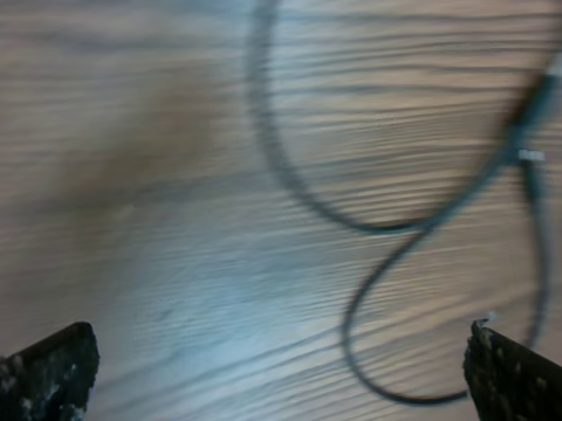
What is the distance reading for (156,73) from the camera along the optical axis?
0.528ft

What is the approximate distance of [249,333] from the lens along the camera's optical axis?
20.8cm

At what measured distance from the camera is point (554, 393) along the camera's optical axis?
65 mm

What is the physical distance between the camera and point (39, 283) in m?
0.178

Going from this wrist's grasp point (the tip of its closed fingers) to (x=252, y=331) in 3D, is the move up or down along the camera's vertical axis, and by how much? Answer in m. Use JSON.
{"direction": "down", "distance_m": 0.032}

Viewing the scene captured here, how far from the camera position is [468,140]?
198 mm

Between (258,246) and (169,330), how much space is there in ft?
0.212

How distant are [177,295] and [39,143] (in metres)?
0.093

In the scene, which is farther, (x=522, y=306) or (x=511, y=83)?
(x=522, y=306)

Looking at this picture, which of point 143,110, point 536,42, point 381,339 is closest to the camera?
point 143,110

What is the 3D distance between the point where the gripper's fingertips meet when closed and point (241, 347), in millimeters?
123

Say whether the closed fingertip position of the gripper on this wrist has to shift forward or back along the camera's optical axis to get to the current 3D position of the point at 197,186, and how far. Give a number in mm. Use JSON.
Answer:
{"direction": "forward", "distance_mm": 83}

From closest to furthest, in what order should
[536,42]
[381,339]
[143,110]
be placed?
1. [143,110]
2. [536,42]
3. [381,339]

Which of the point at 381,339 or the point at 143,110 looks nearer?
the point at 143,110

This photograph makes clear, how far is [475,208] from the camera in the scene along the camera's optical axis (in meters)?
0.211

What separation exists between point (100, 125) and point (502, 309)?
250 millimetres

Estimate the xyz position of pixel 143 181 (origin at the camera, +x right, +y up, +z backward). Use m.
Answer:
(-0.062, 0.013, -0.173)

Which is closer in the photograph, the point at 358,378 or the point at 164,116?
the point at 164,116

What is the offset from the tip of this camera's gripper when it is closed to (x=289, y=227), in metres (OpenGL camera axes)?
(0.004, 0.025, -0.098)

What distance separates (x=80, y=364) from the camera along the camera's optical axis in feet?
0.292

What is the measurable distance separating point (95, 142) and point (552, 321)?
0.292 meters

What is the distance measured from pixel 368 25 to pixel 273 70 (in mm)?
48

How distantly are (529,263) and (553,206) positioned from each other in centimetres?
3.7

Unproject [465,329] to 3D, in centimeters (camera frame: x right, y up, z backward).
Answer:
(11.6, -7.5, -23.6)

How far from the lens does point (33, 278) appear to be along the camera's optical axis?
0.580 ft

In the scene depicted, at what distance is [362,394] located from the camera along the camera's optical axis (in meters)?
0.236

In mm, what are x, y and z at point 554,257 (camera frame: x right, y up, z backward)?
(170, -29, -232)
